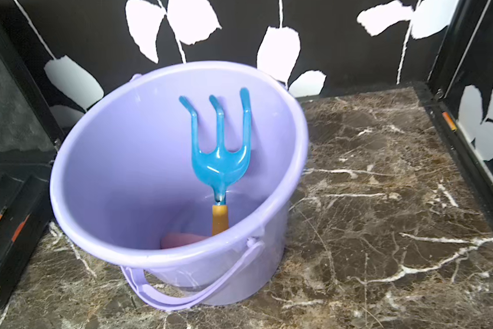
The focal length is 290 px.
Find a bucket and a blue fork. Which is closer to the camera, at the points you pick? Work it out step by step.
Bucket: at (114, 165), depth ≈ 29.4 cm
Blue fork: at (221, 152), depth ≈ 32.4 cm
Depths: 29.4 < 32.4
Closer: bucket
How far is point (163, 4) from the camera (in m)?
0.43
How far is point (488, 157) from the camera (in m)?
0.48
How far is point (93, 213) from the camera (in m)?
0.26
